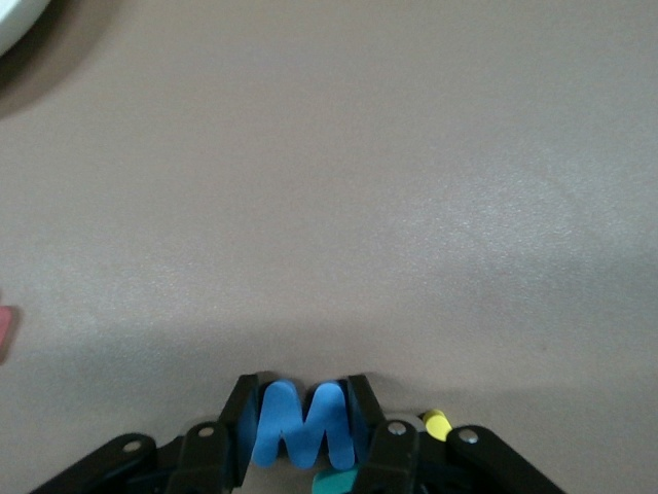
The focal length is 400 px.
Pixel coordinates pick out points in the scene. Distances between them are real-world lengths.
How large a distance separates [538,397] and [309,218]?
0.11 meters

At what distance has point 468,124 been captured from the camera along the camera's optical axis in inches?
6.61

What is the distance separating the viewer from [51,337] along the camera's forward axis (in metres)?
0.17

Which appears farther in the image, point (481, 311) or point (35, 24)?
point (35, 24)

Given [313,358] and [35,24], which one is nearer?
[313,358]

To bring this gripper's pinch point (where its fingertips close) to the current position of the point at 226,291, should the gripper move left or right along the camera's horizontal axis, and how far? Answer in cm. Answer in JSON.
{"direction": "left", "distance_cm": 3.3}

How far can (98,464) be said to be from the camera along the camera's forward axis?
0.327ft

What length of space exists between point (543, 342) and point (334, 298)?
8.4 centimetres

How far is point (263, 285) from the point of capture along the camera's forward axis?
165 millimetres

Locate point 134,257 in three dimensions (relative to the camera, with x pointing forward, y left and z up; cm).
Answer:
(17.0, 8.5, -0.4)

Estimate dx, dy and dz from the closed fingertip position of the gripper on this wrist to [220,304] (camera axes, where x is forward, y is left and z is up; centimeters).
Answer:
(0.2, 3.5, 3.7)

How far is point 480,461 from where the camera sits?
0.322 ft

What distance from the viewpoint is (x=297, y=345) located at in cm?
16.1

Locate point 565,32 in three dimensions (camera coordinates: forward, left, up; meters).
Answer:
(0.170, -0.102, 0.093)

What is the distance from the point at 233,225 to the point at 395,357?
0.09 m

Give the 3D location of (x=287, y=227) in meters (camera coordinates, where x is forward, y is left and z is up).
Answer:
(0.168, 0.018, 0.009)

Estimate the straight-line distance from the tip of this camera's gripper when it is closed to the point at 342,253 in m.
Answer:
0.06

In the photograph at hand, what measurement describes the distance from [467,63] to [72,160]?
0.18m

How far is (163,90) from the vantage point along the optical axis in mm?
179

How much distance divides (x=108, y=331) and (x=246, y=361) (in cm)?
6.1

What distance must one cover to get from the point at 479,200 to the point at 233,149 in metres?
0.11

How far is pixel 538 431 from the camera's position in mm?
151

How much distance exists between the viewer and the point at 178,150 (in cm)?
17.5

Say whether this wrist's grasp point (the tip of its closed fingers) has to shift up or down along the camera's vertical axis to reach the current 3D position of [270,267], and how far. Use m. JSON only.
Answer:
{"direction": "up", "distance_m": 0.052}
